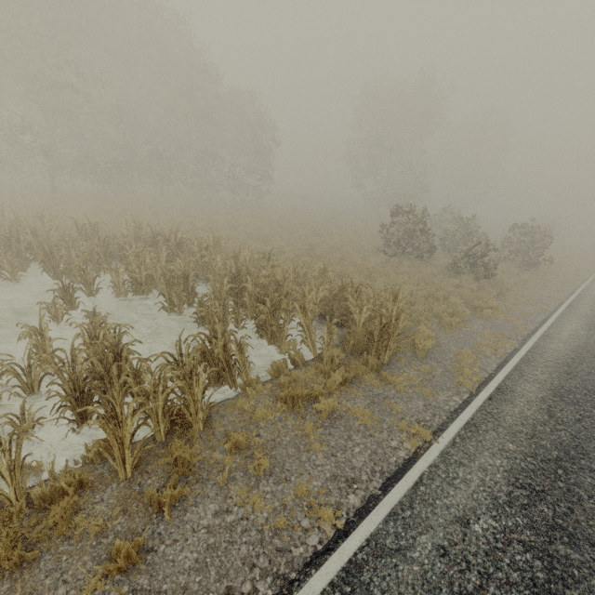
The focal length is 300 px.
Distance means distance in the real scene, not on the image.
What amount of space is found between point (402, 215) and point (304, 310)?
13.6 metres

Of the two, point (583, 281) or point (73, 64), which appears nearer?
point (73, 64)

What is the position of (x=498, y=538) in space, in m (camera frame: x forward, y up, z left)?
(4.23, -3.43, -2.86)

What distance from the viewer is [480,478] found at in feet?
16.8

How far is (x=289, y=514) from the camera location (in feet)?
14.4

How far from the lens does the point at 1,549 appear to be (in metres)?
3.42

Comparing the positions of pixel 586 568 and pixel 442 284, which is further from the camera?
pixel 442 284

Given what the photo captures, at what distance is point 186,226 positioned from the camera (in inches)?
795

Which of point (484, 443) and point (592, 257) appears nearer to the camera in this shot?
point (484, 443)

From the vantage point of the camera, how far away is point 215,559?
3.78 meters

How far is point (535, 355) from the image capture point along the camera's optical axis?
31.7ft

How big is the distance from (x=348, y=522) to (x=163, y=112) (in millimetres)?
32620

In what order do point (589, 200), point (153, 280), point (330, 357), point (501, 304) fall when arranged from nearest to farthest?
1. point (330, 357)
2. point (153, 280)
3. point (501, 304)
4. point (589, 200)

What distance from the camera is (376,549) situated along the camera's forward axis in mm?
3953

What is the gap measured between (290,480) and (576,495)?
15.8 feet

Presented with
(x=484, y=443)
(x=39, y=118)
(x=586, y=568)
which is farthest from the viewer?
(x=39, y=118)

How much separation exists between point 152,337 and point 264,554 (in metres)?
7.08

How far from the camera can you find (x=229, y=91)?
32156mm

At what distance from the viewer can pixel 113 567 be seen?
3.45 m
